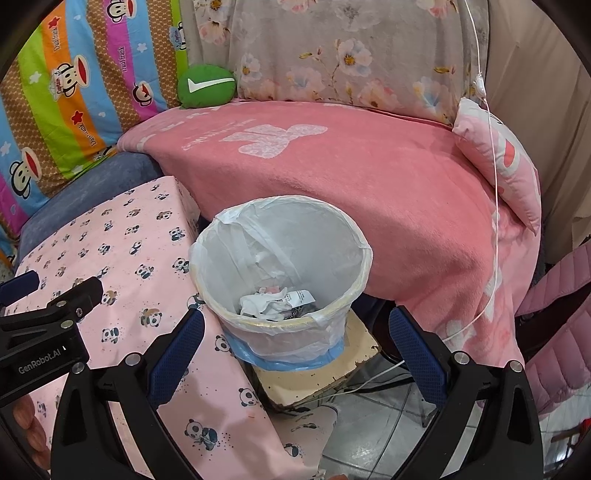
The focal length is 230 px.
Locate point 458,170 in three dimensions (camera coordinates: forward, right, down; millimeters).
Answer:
(428, 390, -189)

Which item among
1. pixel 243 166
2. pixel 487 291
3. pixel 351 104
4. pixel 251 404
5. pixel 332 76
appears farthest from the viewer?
pixel 351 104

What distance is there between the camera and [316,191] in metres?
0.385

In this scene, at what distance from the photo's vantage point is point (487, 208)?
34.7cm

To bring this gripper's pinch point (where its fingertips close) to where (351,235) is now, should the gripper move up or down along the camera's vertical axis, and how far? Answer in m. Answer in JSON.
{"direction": "up", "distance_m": 0.056}

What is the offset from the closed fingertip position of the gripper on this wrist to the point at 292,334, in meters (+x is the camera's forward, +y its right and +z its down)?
(0.105, -0.006, 0.055)

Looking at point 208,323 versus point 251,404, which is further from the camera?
point 208,323

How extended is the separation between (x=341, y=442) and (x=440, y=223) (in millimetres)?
839

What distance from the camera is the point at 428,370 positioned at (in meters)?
0.068

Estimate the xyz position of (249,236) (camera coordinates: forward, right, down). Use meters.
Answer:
(0.394, -0.082, -0.021)

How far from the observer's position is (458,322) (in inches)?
12.18

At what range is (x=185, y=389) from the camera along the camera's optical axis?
0.182m

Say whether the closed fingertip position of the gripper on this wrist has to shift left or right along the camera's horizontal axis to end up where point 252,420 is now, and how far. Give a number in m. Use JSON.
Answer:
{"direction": "left", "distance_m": 0.042}

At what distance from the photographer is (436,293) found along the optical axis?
337 mm

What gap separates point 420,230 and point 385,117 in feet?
2.021

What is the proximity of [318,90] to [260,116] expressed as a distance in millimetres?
356

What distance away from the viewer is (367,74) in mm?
680

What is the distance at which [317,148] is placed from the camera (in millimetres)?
482

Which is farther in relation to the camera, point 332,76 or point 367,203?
point 332,76

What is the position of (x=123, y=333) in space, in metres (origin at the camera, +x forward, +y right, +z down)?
(0.218, -0.223, 0.110)

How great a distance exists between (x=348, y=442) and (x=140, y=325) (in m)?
0.849

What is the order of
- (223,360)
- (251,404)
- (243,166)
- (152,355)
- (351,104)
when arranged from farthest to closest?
(351,104) → (243,166) → (223,360) → (251,404) → (152,355)

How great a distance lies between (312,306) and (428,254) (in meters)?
0.260

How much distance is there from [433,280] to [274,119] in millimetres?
670

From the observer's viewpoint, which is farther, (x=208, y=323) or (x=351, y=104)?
(x=351, y=104)

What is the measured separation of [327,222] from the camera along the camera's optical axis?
379mm

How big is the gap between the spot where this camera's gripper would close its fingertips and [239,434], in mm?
146
